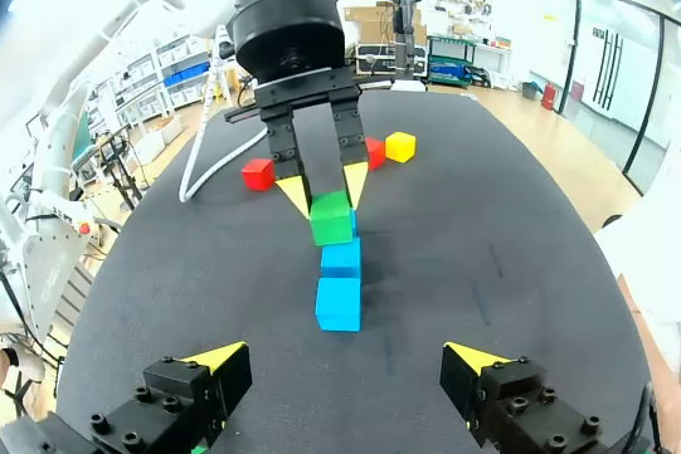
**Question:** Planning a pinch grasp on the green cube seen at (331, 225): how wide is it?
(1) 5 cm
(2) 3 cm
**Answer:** 2

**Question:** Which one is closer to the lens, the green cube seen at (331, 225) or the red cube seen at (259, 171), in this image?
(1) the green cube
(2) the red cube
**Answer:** 1

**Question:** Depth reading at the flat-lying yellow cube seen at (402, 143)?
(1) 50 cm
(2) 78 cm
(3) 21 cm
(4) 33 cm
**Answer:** 4

